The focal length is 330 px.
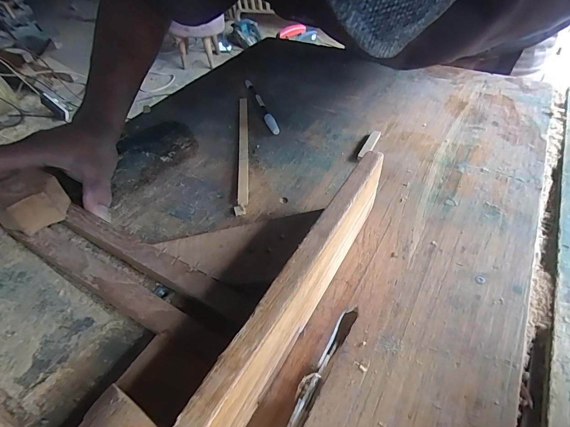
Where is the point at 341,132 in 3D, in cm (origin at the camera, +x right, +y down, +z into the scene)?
(6.8, -9.7, 40.2)

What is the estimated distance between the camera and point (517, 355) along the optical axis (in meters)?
0.218

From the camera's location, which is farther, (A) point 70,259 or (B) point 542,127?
(B) point 542,127

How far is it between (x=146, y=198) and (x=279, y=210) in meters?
0.133

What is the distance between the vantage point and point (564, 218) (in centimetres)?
29.9

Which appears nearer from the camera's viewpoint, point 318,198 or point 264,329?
point 264,329

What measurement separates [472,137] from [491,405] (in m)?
0.289

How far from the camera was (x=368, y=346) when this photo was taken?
225 mm

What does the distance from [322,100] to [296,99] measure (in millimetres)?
36

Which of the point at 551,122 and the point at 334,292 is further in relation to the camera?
the point at 551,122

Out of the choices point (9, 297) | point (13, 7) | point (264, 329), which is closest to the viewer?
point (264, 329)

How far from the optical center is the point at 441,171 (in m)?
0.346

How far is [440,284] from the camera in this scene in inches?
10.06

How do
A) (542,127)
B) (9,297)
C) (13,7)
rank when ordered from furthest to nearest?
(13,7)
(542,127)
(9,297)

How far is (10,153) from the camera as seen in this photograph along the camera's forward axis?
0.915 ft

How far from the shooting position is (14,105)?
175.4 cm

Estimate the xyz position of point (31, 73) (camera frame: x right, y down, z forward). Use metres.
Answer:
(-1.436, -0.797, 1.896)

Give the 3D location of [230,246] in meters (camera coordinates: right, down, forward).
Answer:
(-0.044, 0.026, 0.270)

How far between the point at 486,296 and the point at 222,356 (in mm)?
199

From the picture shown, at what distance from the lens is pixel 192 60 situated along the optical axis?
7.213 ft

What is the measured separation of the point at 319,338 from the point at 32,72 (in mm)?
2393

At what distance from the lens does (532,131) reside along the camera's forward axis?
0.387 metres
